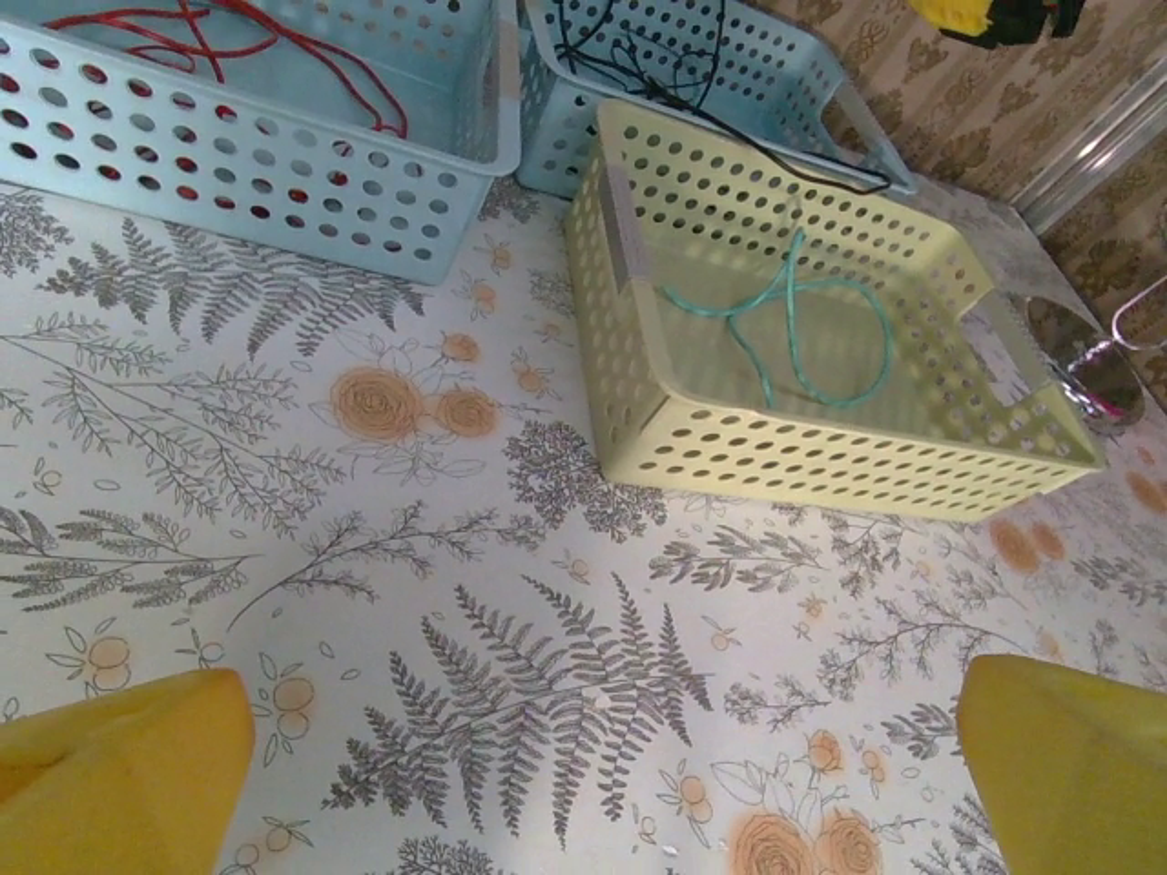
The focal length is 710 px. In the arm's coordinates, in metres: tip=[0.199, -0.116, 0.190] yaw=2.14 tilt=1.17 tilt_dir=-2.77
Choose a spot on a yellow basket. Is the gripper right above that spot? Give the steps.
Yellow basket: at (821, 465)
Going straight down, the gripper lands at: (364, 870)
Gap right in the picture ≈ 0.180 m
Gap up in the picture ≈ 0.175 m
Picture right, in the arm's axes = (cos(yaw), sin(yaw)) = (cos(2.14), sin(2.14)) = (-0.539, 0.842)
Picture up, in the arm's axes = (-sin(yaw), cos(yaw)) = (-0.842, -0.539)
Move = gap right × picture right + gap up × picture up = 0.180 × (-0.539, 0.842) + 0.175 × (-0.842, -0.539) = (-0.244, 0.057) m
Goal = tip + move = (0.199, -0.116) + (-0.244, 0.057) = (-0.045, -0.059) m
Length of the move = √((-0.244)² + 0.057²) = 0.251 m
Lined up (within 0.02 m)? 0.251 ≥ 0.02, so no
